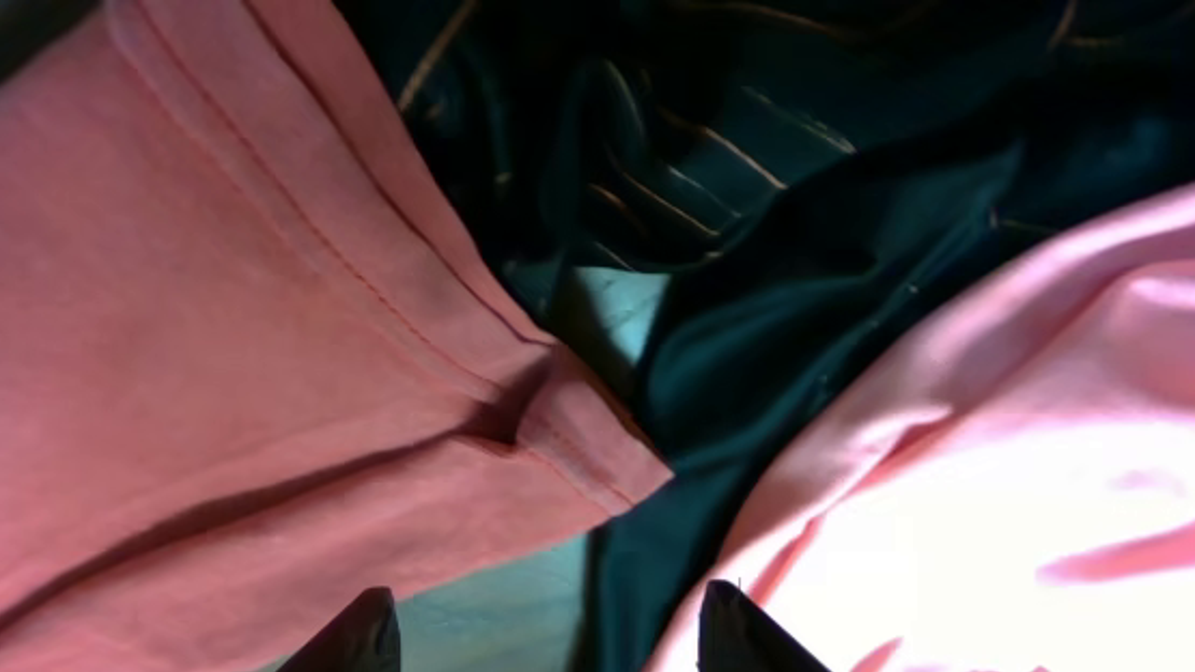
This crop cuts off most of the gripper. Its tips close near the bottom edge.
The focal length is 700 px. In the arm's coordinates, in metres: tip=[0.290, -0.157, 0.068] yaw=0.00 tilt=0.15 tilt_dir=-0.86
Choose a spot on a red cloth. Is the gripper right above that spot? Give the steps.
Red cloth: at (229, 412)
Where the gripper would land: (515, 387)
Gap right in the image ≈ -0.063 m
Gap up in the image ≈ -0.006 m
Image right, in the arm's axes = (cos(yaw), sin(yaw)) = (cos(0.00), sin(0.00)) = (1.000, 0.000)
Image up, in the arm's axes = (-sin(yaw), cos(yaw)) = (0.000, 1.000)
Move = gap right · image right + gap up · image up = -0.063 · (1.000, 0.000) + (-0.006) · (0.000, 1.000) = (-0.063, -0.006) m
Goal = tip + move = (0.290, -0.157) + (-0.063, -0.006) = (0.227, -0.163) m
Length of the move = √((-0.063)² + (-0.006)²) = 0.063 m
Lined up (within 0.02 m)? 0.063 ≥ 0.02, so no
